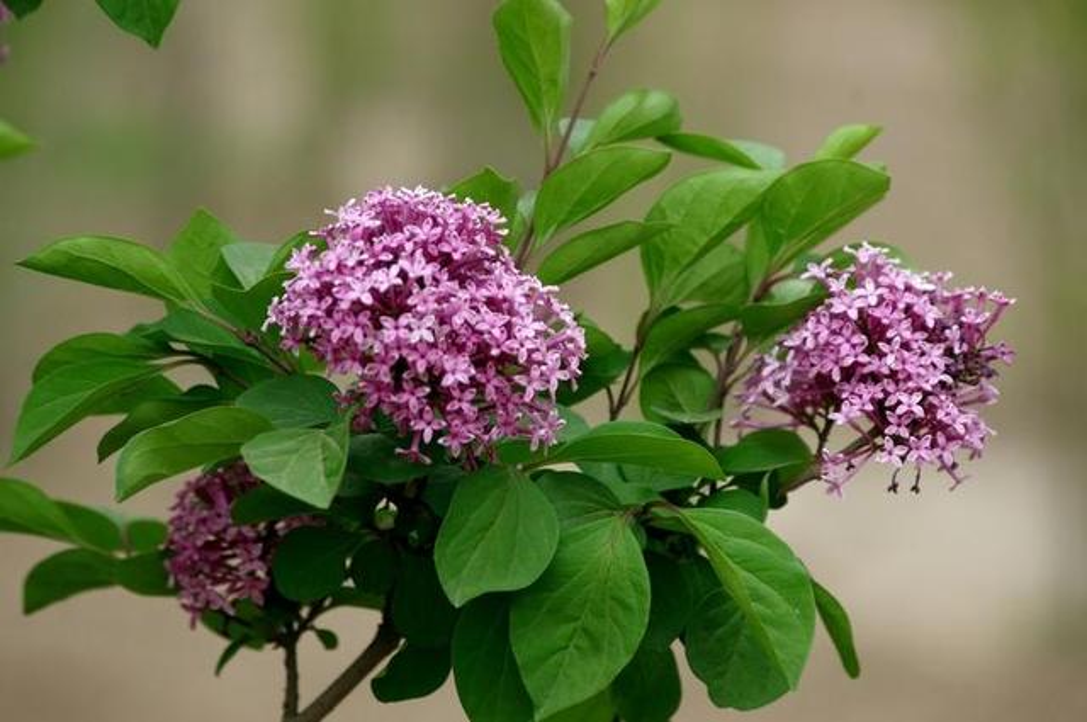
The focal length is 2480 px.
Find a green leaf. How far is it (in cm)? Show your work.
Pixel: (748, 612)
Edge pixels: (736, 512), (758, 705)
Size in the image = sqrt((758 - 736)^2 + (705 - 512)^2) = 194 px
Actual size ≈ 5.8 cm
Distance from the camera = focal length * actual size / size in the image = 2480 * 5.8 / 194 = 74.1 cm
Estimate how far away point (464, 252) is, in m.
0.72
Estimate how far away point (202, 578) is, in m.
0.84
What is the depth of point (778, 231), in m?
0.85
